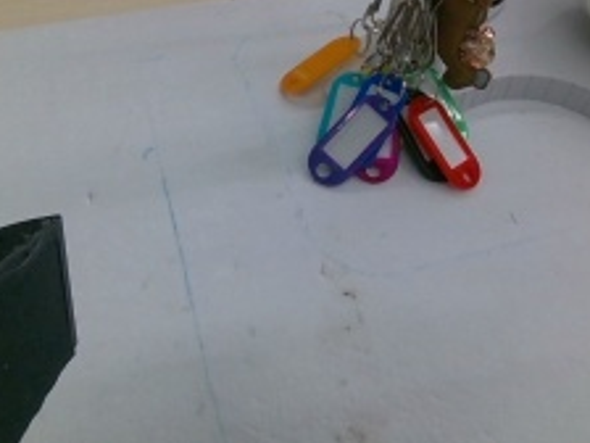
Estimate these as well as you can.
A string stretched from point (586, 352) to point (93, 346) would measure 18.6 centimetres.
A string stretched from point (190, 283) to point (14, 175) would measure 10.3 centimetres.
A string stretched from point (514, 378) to point (135, 243) would measure 15.8 centimetres.
From the camera's viewpoint, the closer of point (93, 346) and point (14, 175) is point (93, 346).
The picture puts point (212, 185) at a depth of 26.0 centimetres.
